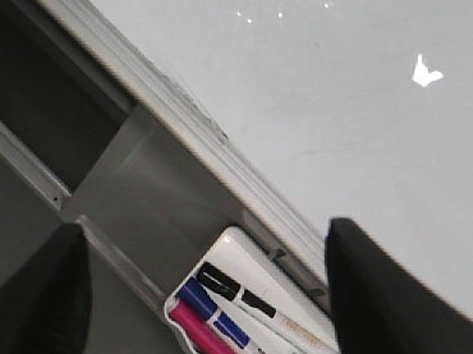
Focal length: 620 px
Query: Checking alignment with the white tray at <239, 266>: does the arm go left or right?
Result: right
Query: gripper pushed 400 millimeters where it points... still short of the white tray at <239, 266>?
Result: no
